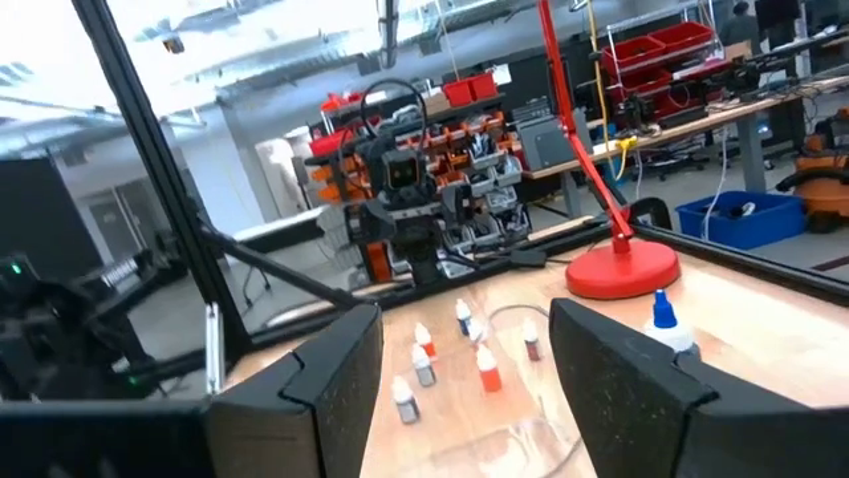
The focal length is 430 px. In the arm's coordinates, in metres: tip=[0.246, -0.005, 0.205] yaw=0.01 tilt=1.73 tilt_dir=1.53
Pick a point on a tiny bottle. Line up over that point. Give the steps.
Tiny bottle: at (426, 373)
Going straight down, the gripper lands: below the picture
Error right in the picture ≈ -0.073 m
Error up in the picture ≈ 0.341 m
Picture right, in the arm's axes = (cos(yaw), sin(yaw)) = (cos(0.01), sin(0.01)) = (1.000, 0.010)
Picture up, in the arm's axes = (-sin(yaw), cos(yaw)) = (-0.010, 1.000)
Move = error right × picture right + error up × picture up = -0.073 × (1.000, 0.010) + 0.341 × (-0.010, 1.000) = (-0.076, 0.340) m
Goal = tip + move = (0.246, -0.005) + (-0.076, 0.340) = (0.170, 0.335) m
Distance to move = √((-0.076)² + 0.340²) = 0.348 m
Lined up before the move (within 0.02 m)? 0.348 ≥ 0.02, so no
